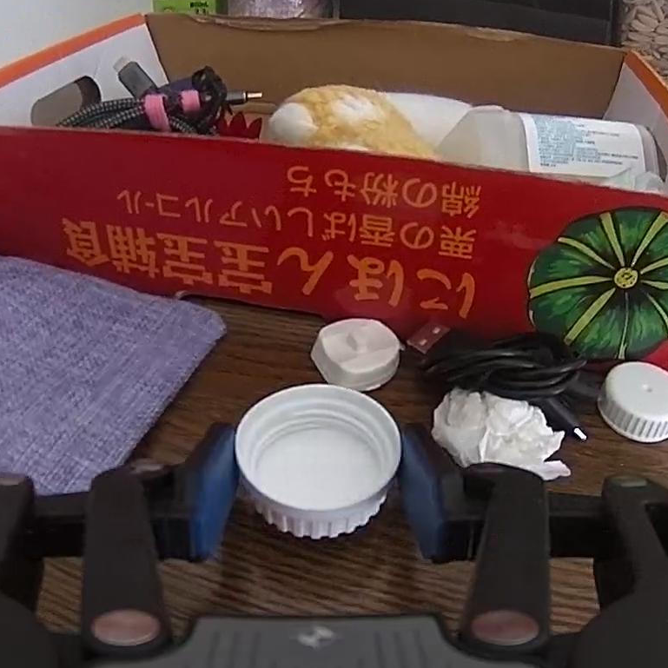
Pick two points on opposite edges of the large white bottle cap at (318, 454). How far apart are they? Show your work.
Real size ≈ 3.6 cm
Edges: (318, 384), (318, 537)
Size in the image = 537 - 384 = 153 px
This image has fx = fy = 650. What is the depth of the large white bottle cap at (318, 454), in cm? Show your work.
Distance from the camera = focal length · real size / size in the image = 650 · 3.6 / 153 = 15.3 cm
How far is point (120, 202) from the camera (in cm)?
21.8
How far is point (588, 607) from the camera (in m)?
0.134
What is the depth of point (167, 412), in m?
0.196
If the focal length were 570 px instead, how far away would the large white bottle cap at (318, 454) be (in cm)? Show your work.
Distance from the camera = focal length · real size / size in the image = 570 · 3.6 / 153 = 13.4 cm
